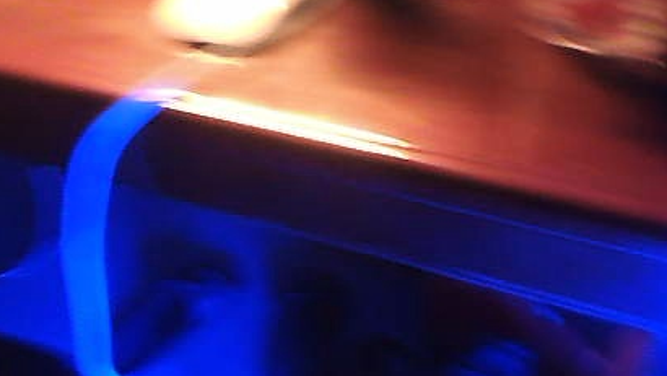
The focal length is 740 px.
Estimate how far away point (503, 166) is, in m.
0.333
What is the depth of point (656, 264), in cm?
31.0
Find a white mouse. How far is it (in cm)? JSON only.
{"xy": [230, 5], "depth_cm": 43.8}
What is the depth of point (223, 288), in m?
1.268
